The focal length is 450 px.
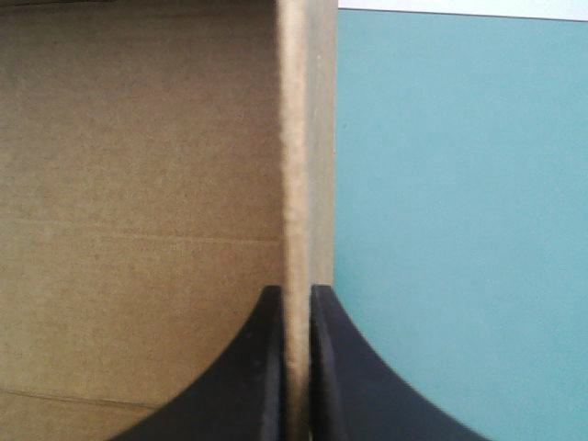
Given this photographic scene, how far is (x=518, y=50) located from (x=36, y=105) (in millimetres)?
459

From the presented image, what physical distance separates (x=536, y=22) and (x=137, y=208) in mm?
477

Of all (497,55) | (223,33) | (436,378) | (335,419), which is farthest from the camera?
(497,55)

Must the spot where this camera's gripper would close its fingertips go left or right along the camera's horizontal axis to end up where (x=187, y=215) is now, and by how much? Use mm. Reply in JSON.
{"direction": "left", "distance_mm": 41}

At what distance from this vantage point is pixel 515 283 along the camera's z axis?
0.394 metres

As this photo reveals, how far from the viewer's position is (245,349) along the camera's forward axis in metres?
0.086

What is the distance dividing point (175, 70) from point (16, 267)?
0.098 m

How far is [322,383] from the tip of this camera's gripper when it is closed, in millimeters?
42

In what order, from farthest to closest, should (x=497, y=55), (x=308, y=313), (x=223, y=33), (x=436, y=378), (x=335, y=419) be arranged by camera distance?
(x=497, y=55)
(x=436, y=378)
(x=223, y=33)
(x=308, y=313)
(x=335, y=419)

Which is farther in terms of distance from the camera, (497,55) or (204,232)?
(497,55)

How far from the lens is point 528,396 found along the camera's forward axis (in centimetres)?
36.6

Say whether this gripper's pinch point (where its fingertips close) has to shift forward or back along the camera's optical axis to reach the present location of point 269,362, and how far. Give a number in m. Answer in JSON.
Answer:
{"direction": "back", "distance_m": 0.041}

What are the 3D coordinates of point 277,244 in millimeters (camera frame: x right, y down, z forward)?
(-6, 17, 173)

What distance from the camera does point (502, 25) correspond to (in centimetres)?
48.0

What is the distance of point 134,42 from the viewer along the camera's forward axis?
0.162 m

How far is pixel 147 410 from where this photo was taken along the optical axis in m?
0.185

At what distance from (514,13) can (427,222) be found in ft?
0.825

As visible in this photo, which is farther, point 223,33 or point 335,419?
point 223,33

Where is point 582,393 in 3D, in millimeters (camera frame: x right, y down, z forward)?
(231, 155, 363)

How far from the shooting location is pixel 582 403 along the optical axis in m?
0.361

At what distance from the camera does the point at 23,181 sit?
17.0cm

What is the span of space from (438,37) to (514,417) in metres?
0.364

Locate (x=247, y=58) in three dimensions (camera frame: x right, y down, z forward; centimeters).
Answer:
(-1.6, -5.1, 16.4)

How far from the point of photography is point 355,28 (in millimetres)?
493

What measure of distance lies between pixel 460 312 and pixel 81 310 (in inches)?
12.42

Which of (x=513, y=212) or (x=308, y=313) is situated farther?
(x=513, y=212)

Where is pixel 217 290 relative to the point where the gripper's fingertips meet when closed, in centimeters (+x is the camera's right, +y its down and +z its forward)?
(-3.1, 0.3, 5.3)
